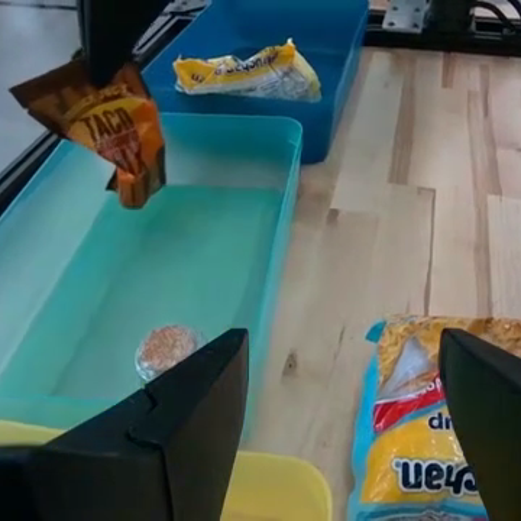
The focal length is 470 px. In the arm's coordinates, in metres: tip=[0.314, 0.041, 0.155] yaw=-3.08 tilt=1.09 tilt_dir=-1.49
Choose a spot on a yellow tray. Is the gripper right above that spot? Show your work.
Yellow tray: pixel (280, 491)
Spot straight below the gripper: (338, 498)
Error right in the picture ≈ -0.026 m
Error up in the picture ≈ 0.011 m
Picture right, in the arm's axes = (cos(yaw), sin(yaw)) = (cos(-3.08), sin(-3.08)) = (-0.998, -0.062)
Picture up, in the arm's axes = (-sin(yaw), cos(yaw)) = (0.062, -0.998)
Move = error right * picture right + error up * picture up = -0.026 * (-0.998, -0.062) + 0.011 * (0.062, -0.998) = (0.027, -0.009) m
Target = tip + move = (0.314, 0.041) + (0.027, -0.009) = (0.341, 0.032) m
Distance to move = sqrt(0.027^2 + (-0.009)^2) = 0.028 m
Lined up (within 0.02 m)? 0.028 >= 0.02, so no
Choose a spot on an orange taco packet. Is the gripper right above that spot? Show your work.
Orange taco packet: pixel (106, 117)
Spot straight below the gripper: (338, 498)
Error right in the picture ≈ -0.153 m
Error up in the picture ≈ 0.236 m
Picture right, in the arm's axes = (cos(yaw), sin(yaw)) = (cos(-3.08), sin(-3.08)) = (-0.998, -0.062)
Picture up, in the arm's axes = (-sin(yaw), cos(yaw)) = (0.062, -0.998)
Move = error right * picture right + error up * picture up = -0.153 * (-0.998, -0.062) + 0.236 * (0.062, -0.998) = (0.167, -0.226) m
Target = tip + move = (0.314, 0.041) + (0.167, -0.226) = (0.481, -0.185) m
Distance to move = sqrt(0.167^2 + (-0.226)^2) = 0.281 m
Lined up (within 0.02 m)? 0.281 >= 0.02, so no
